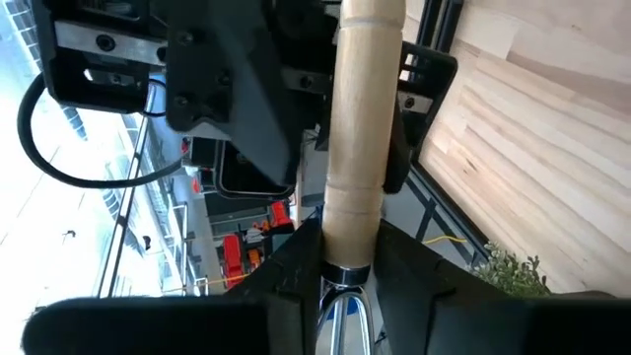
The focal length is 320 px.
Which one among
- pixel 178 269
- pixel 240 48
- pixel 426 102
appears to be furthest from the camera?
pixel 178 269

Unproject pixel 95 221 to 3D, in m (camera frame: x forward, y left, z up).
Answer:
(3.807, 2.685, -0.491)

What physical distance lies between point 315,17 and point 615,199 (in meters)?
0.373

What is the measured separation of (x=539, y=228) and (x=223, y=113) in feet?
1.471

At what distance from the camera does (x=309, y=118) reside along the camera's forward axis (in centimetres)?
16.9

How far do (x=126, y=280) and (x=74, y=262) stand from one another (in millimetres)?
821

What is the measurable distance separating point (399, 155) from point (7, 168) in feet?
13.224

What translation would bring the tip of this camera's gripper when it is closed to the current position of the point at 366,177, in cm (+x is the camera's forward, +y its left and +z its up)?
(-1.6, -0.4, 2.0)

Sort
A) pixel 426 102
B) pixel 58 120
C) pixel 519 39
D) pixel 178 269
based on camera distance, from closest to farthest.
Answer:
pixel 426 102, pixel 519 39, pixel 58 120, pixel 178 269

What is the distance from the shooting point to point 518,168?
43.8cm

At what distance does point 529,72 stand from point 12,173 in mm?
4020

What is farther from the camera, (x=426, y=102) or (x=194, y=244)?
(x=194, y=244)

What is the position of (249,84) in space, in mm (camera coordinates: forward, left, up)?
(108, 23, 33)

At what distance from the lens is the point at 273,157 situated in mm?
107

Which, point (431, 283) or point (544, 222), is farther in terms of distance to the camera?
point (544, 222)

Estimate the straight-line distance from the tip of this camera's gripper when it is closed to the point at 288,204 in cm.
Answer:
256.7

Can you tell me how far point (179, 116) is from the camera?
135 millimetres

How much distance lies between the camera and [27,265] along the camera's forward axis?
290.1cm

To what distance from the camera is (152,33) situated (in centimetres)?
13.5

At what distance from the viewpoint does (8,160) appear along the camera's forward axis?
2.929 metres

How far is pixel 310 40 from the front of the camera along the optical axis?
0.507ft

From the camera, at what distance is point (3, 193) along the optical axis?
110.58 inches

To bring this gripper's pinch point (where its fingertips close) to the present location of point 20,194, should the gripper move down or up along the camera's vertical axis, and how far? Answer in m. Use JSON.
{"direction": "down", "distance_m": 0.113}

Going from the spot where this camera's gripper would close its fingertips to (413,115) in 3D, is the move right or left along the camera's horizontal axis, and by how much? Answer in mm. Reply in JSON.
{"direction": "right", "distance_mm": 49}

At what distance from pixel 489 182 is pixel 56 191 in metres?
4.231

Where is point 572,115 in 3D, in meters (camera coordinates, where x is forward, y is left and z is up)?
(0.360, -0.290, 0.074)

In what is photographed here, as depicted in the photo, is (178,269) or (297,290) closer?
(297,290)
